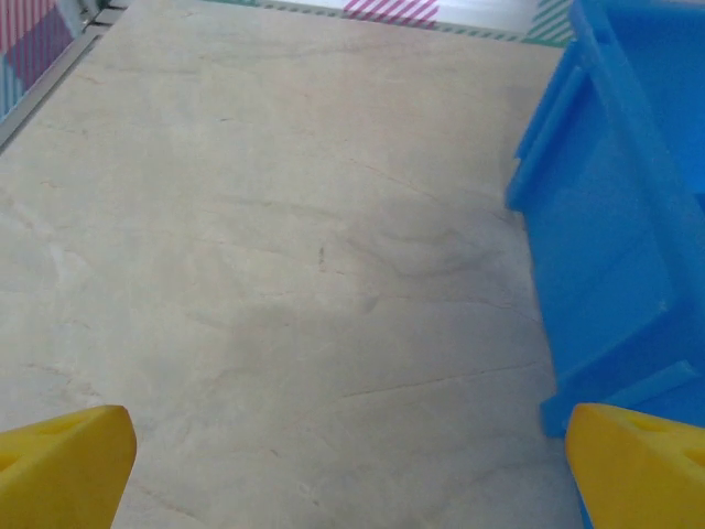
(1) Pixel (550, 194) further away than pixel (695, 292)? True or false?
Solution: true
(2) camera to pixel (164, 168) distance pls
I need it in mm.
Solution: 282 mm
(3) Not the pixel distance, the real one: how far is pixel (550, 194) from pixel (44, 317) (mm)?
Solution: 275 mm
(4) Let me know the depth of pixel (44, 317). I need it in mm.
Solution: 223 mm
